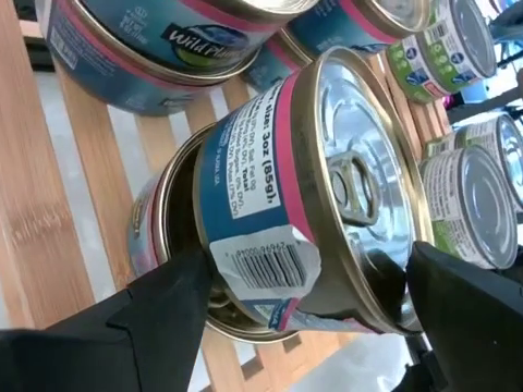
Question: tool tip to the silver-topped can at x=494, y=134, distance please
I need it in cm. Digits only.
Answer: 24.3

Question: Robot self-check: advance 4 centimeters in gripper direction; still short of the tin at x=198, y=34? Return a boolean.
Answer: false

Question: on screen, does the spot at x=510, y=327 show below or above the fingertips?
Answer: below

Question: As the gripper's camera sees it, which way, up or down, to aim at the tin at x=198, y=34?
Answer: up

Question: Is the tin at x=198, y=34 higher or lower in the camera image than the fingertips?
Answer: higher

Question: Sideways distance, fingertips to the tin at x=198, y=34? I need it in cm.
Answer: 3.4 to the left

